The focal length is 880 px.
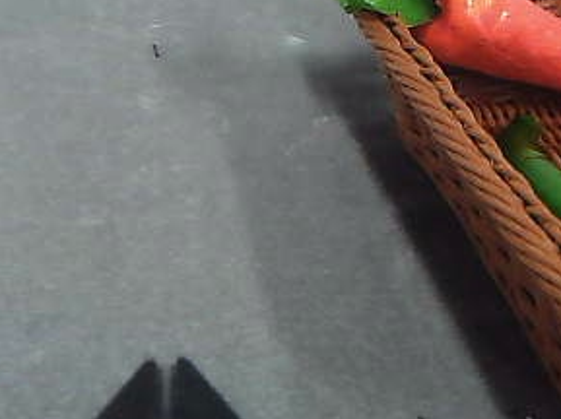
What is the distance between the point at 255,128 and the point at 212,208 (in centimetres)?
6.8

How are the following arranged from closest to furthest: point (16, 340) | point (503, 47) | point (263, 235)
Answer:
point (16, 340) → point (263, 235) → point (503, 47)

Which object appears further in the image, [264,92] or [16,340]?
[264,92]

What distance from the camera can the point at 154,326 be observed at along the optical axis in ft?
1.00

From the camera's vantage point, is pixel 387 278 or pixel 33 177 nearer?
pixel 387 278

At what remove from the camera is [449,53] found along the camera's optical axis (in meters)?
0.38

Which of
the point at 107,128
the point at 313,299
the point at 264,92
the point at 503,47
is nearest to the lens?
the point at 313,299

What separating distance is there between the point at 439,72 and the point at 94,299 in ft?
0.49

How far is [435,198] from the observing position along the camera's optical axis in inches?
15.02

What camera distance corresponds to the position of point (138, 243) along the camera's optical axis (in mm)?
341

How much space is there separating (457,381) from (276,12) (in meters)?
0.30

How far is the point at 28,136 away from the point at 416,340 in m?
0.20

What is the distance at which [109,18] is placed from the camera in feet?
1.67

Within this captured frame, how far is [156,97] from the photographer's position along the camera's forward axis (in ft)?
1.43

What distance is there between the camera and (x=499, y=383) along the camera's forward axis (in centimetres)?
30.0

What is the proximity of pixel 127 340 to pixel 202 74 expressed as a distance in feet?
0.65

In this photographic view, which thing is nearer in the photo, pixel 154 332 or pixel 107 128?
pixel 154 332

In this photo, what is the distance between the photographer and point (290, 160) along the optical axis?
0.40m

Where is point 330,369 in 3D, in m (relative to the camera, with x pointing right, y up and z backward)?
(0.016, -0.053, -0.297)

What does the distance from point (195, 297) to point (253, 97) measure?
15.3 centimetres

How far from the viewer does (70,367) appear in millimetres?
285

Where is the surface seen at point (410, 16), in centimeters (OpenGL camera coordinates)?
(5.3, 8.0, -37.1)

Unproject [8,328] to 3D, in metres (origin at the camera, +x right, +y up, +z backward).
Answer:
(-0.093, -0.041, -0.296)
